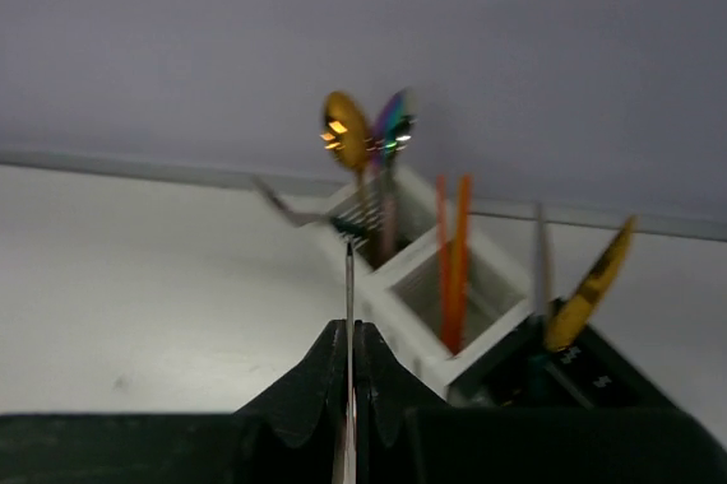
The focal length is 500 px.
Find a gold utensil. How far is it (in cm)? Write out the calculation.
Position in the image: (591, 287)
Edges: (546, 350), (631, 240)
Span in the image = √((631 - 546)² + (350 - 240)²) = 139 px
Physical span ≈ 9.8 cm
Depth = focal length · physical span / span in the image = 500 · 9.8 / 139 = 35.3 cm
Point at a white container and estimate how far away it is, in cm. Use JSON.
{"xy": [415, 292], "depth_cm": 43.2}
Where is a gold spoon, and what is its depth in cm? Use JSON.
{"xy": [343, 130], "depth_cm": 41.7}
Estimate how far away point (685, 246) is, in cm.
51.6
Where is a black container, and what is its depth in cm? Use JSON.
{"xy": [591, 372], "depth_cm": 36.5}
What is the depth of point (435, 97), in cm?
47.4
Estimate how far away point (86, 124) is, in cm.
62.9
